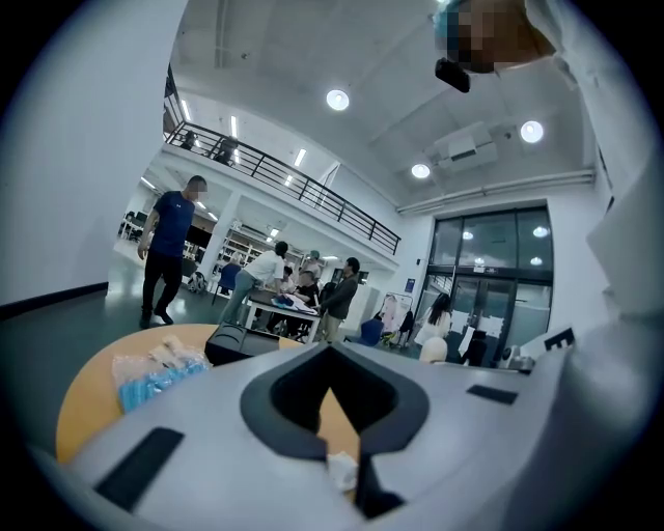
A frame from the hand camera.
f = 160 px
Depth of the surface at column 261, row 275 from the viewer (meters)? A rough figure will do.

1.8 m.

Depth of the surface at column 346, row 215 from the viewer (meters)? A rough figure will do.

4.1 m.

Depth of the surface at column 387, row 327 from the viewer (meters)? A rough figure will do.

4.0 m.

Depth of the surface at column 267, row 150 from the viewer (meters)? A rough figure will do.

3.9 m.

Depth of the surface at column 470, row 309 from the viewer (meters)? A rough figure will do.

3.1 m.

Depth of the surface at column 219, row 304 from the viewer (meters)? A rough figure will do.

2.6 m.

